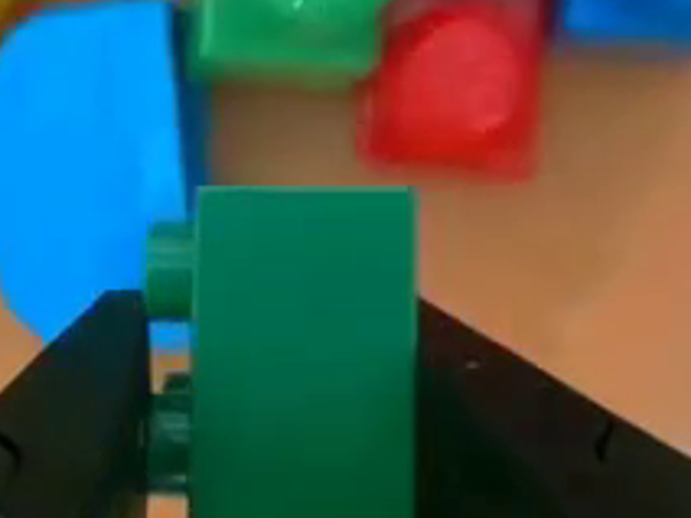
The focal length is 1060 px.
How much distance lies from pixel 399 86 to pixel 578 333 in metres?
0.067

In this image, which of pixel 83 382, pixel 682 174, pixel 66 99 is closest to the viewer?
pixel 83 382

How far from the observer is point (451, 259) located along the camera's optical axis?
0.217 m

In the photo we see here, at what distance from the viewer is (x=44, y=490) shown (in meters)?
0.063

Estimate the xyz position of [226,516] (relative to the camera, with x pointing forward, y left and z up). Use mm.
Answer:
(88, 10, -21)

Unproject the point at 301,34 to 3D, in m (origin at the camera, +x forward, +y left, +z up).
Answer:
(0.171, 0.007, 0.037)

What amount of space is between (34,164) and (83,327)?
9.5 cm

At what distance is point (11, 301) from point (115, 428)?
0.119m

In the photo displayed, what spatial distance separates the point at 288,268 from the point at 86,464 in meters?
0.029

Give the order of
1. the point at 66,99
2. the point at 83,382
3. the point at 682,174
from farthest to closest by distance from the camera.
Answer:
the point at 682,174
the point at 66,99
the point at 83,382

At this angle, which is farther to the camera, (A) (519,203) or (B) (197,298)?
(A) (519,203)

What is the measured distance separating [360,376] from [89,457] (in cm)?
2.8

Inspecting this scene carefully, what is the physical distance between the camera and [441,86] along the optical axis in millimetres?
178

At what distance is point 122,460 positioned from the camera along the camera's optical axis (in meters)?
0.074

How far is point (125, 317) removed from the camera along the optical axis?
9.5cm

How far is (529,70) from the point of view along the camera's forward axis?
0.179 m

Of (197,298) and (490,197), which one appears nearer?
(197,298)

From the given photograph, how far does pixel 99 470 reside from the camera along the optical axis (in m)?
0.067

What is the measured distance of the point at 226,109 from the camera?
214 millimetres

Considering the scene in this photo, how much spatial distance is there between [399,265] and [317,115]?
0.128 m

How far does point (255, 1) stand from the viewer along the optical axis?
0.551ft

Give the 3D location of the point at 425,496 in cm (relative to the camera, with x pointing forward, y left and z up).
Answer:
(8.8, -0.6, -1.9)

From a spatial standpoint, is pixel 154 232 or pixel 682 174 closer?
pixel 154 232
